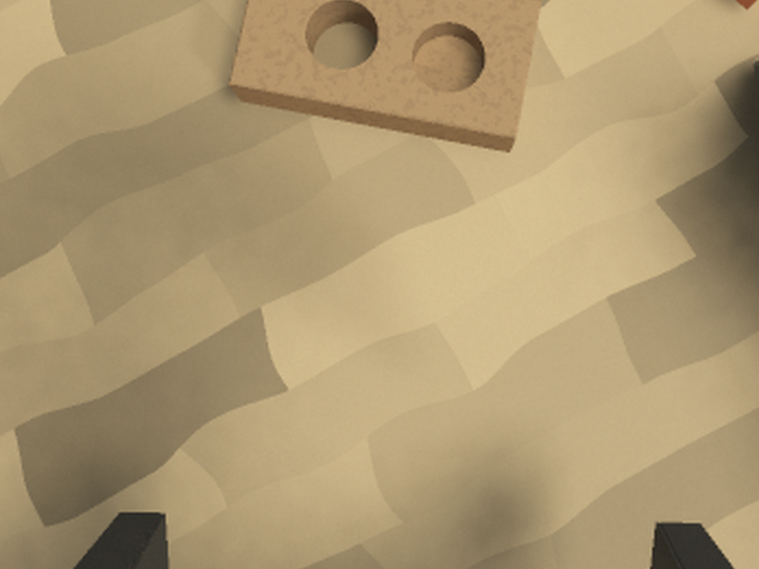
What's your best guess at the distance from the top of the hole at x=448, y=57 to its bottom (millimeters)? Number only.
8
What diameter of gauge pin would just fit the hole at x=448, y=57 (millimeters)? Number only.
16
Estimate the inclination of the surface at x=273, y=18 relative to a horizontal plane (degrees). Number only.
0
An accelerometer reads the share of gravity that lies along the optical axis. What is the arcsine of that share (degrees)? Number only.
84
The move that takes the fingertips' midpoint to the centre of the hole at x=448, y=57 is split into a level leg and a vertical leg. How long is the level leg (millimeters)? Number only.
101
